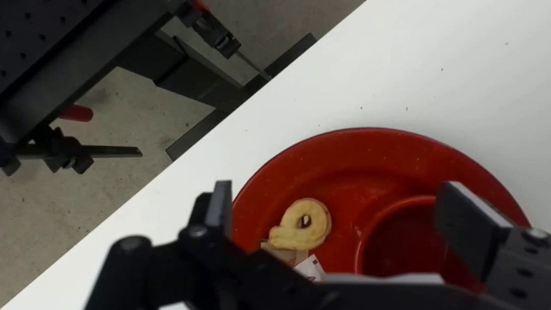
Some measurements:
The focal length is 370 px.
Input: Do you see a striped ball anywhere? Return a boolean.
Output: False
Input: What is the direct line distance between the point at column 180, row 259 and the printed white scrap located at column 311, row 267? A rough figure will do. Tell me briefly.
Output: Looks like 24 cm.
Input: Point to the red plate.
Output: column 368, row 149
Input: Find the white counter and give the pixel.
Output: column 493, row 63
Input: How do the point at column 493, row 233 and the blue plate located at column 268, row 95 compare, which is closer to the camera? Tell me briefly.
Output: I can't find the blue plate in this picture.
